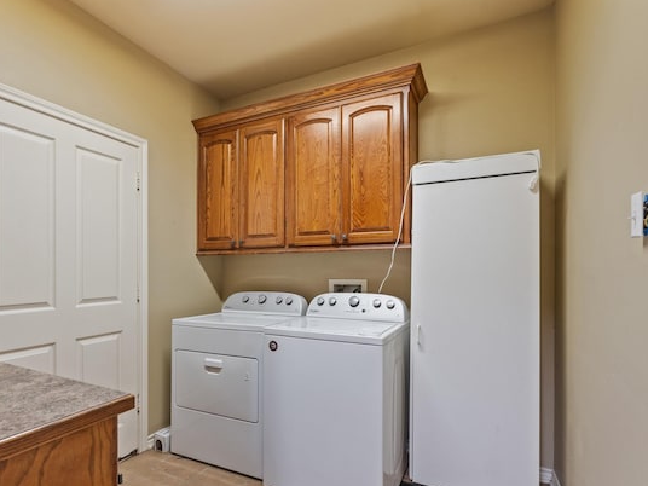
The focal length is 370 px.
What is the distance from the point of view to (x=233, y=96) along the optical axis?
10.1 feet

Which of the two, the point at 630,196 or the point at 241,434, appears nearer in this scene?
the point at 630,196

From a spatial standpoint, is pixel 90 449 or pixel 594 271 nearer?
pixel 90 449

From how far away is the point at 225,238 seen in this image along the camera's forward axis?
105 inches

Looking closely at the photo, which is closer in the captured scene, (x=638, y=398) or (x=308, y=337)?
(x=638, y=398)

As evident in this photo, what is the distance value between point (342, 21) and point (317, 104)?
1.58 ft

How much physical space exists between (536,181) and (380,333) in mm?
1034

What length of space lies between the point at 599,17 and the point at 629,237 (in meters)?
0.82

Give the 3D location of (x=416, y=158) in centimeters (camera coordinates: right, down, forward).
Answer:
(57, -53, 238)

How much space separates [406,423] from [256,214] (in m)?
1.60

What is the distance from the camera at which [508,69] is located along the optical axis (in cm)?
227

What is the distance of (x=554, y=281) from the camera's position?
6.98ft

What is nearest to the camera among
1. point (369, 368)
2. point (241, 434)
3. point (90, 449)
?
point (90, 449)

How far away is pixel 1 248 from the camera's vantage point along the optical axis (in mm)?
1652

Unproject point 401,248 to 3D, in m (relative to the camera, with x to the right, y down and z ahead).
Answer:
(0.45, 0.03, 2.20)

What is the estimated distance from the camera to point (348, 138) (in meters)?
2.29

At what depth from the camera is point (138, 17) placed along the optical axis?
2.08m

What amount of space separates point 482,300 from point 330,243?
907mm

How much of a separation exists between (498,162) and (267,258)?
5.65 feet

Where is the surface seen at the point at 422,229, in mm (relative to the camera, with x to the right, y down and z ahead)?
(520, -74, 2018)

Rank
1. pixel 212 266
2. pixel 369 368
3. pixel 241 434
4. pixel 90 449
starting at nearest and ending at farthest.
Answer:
pixel 90 449 → pixel 369 368 → pixel 241 434 → pixel 212 266

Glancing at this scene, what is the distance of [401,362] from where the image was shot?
2095mm

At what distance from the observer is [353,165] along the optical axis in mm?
2273
